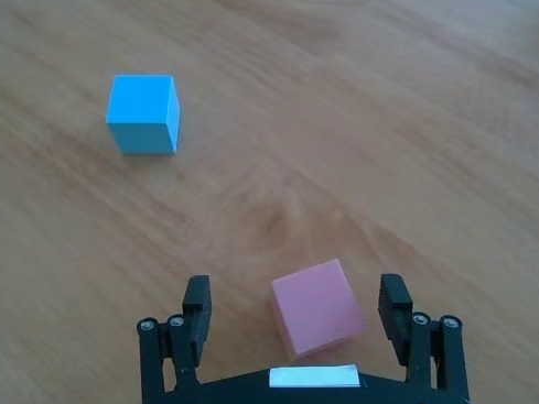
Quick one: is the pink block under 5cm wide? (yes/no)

yes

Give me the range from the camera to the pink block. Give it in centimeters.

17.2

